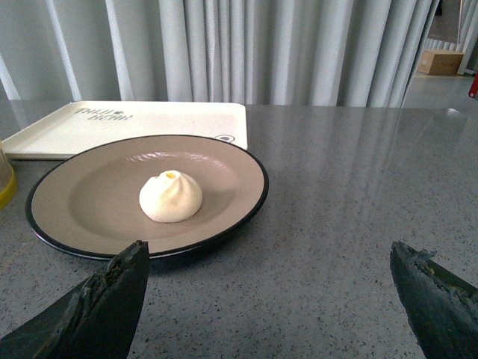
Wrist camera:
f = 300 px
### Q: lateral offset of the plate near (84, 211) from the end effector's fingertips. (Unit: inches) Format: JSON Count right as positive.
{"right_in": -6.2}

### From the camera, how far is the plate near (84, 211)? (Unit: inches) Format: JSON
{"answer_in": 11.1}

